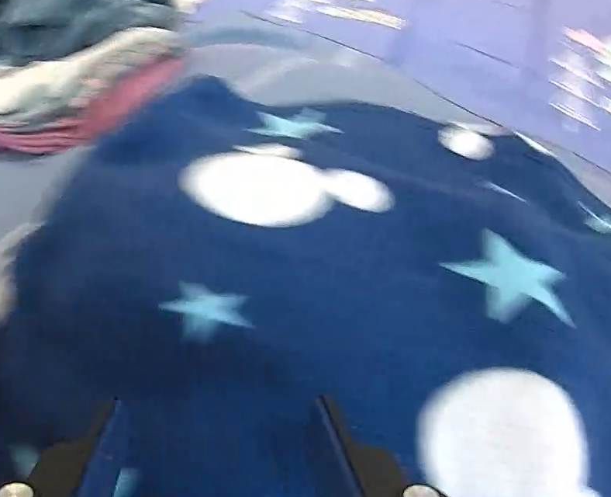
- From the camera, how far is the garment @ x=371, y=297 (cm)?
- About 18.1 centimeters.
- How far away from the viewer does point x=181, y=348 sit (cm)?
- Approximately 15.8 centimeters.
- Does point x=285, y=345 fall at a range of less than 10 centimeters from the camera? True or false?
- False
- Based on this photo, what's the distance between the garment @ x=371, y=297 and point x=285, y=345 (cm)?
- I'd say 4.0 centimeters.
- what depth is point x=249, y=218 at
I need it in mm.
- Looks like 208 millimeters.
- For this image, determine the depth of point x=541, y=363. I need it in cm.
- The camera is 16.1 centimeters from point x=541, y=363.
